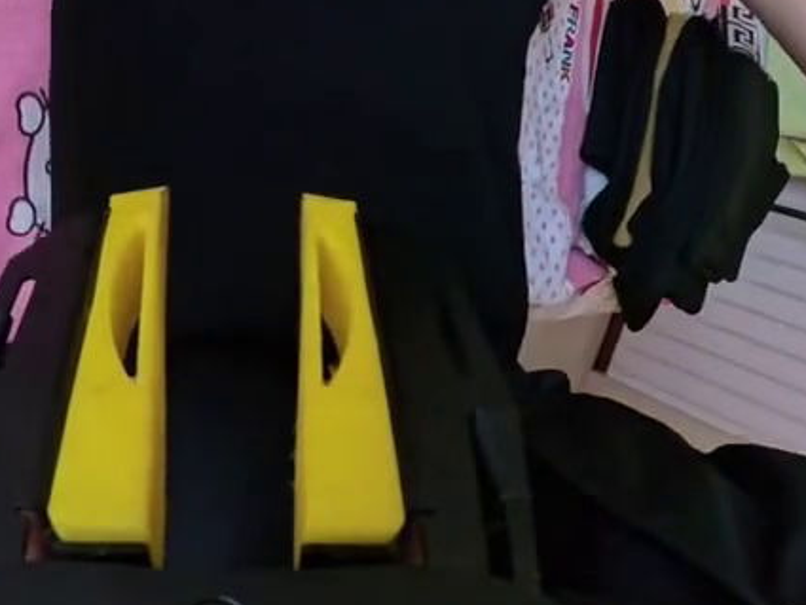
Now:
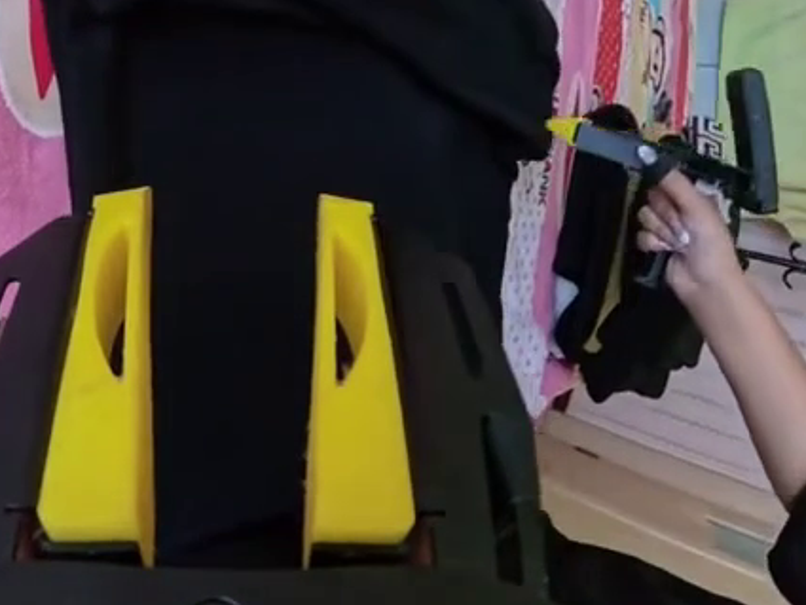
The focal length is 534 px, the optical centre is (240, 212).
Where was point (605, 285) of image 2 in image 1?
[635, 174]
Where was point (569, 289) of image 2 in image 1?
[598, 179]
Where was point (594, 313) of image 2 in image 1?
[623, 203]
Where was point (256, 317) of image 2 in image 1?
[235, 83]
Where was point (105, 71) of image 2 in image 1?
out of view
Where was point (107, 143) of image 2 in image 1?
out of view
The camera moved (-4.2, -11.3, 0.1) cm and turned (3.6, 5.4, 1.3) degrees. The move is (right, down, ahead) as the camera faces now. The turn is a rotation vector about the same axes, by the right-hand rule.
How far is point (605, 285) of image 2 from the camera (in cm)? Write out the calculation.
In image 1: (635, 174)
Lens distortion: too large to triangulate
Depth ≈ 56.4 cm
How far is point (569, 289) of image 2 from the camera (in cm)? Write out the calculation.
In image 1: (598, 179)
Lens distortion: too large to triangulate
Depth ≈ 62.0 cm
